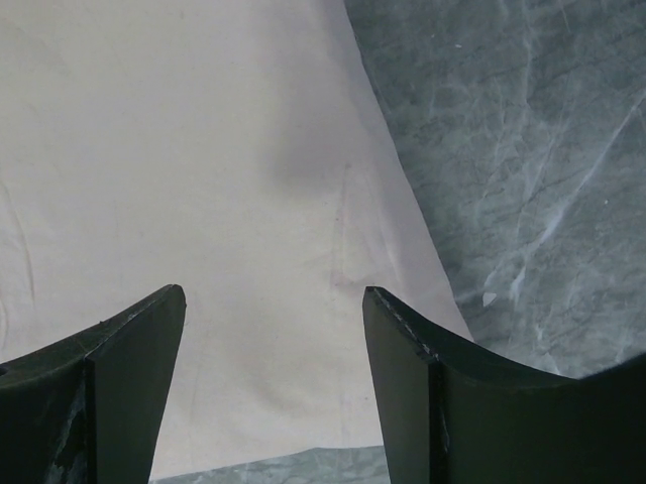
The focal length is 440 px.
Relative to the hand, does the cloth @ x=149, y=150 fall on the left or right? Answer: Left
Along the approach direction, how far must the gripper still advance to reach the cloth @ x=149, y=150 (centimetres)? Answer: 12.1 cm
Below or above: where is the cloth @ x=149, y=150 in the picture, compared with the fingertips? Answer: Above
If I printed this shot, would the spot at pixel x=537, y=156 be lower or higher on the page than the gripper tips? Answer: Higher
